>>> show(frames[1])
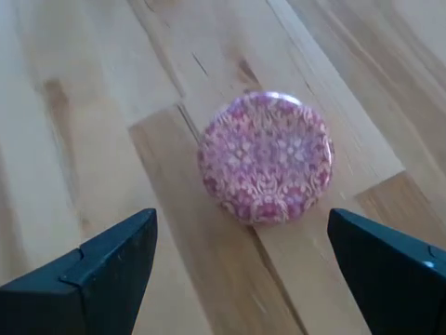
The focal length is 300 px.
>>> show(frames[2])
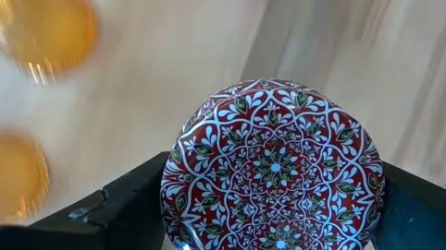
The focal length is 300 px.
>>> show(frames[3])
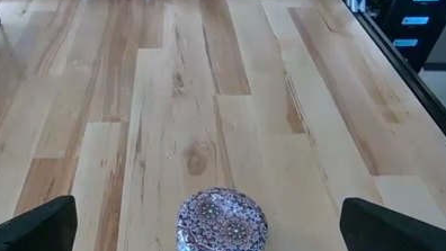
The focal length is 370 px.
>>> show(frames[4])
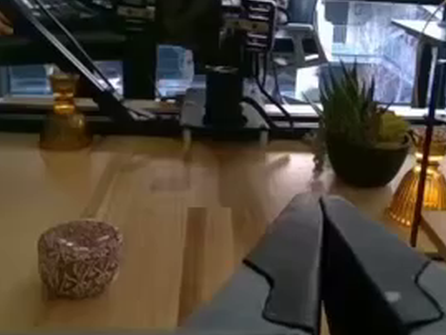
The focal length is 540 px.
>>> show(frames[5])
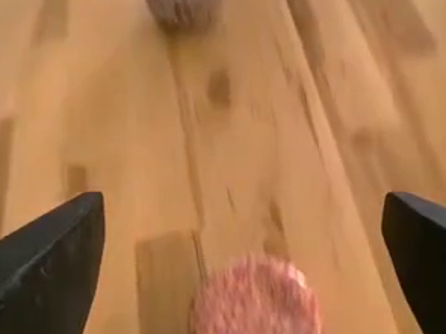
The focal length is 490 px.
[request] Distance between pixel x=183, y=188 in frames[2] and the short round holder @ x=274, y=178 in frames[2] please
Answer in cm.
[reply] 2.5cm
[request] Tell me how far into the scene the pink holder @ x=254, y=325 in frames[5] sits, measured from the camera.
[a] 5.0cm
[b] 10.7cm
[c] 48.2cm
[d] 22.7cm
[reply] d
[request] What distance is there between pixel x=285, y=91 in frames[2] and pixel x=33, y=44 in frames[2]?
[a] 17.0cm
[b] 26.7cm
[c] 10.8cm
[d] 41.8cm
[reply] a
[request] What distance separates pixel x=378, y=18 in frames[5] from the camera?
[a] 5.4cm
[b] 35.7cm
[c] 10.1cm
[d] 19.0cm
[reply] b
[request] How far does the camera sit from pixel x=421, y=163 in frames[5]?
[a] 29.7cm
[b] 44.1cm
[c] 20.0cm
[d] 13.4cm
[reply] a
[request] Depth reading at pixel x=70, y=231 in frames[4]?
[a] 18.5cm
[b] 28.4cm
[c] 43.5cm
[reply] c
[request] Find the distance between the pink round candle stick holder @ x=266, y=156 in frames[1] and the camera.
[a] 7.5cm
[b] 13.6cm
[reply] b
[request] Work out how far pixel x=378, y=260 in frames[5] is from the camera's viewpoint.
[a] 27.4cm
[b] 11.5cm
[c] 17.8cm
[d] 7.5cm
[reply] a
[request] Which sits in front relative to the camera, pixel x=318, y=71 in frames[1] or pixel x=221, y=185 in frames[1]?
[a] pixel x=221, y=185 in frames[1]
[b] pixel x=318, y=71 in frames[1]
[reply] a
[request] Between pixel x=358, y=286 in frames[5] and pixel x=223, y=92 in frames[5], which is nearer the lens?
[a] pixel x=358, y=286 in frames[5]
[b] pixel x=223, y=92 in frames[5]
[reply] a
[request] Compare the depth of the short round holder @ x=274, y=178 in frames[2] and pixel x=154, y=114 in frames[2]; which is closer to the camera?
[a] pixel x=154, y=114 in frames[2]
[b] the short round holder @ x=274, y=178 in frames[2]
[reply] b
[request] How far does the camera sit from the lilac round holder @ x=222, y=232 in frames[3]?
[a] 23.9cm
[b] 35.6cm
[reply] a
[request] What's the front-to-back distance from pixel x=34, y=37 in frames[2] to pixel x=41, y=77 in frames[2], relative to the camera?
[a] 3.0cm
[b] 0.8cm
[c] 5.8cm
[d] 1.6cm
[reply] a
